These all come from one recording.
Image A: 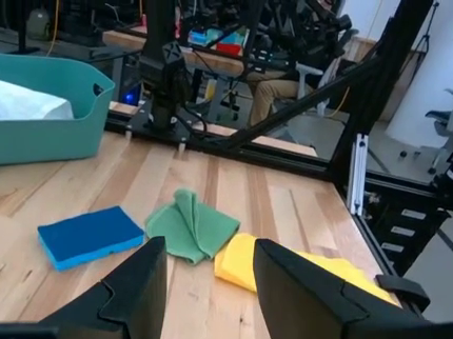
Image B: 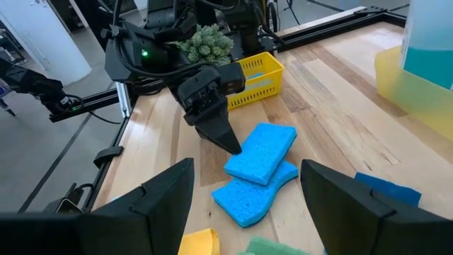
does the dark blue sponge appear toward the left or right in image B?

right

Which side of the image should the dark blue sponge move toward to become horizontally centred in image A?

right

